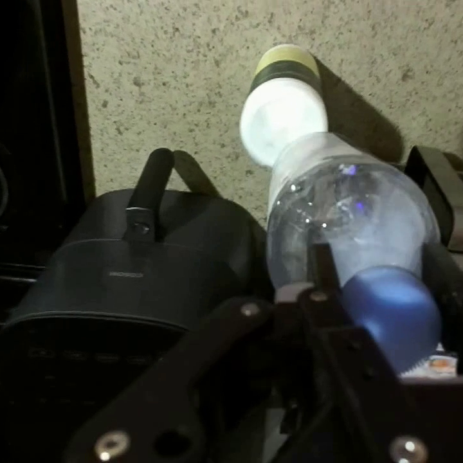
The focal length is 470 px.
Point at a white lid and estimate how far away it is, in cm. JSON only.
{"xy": [284, 110], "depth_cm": 43.5}
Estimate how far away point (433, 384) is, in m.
0.097
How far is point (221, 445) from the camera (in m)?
0.114
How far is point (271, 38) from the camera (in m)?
0.600
